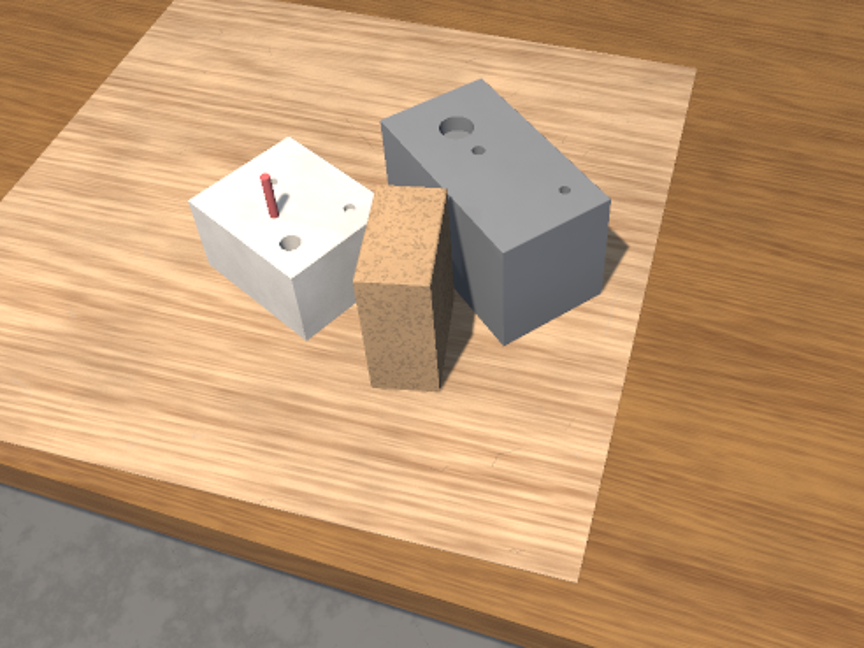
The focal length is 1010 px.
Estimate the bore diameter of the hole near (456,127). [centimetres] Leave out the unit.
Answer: 2.0
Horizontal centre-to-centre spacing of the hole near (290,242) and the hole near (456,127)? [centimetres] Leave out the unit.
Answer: 10.8
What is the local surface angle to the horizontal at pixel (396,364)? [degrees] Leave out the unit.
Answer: 90
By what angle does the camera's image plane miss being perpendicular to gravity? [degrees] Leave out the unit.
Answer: 39
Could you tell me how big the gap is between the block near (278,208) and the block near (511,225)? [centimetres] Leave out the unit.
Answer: 1.8
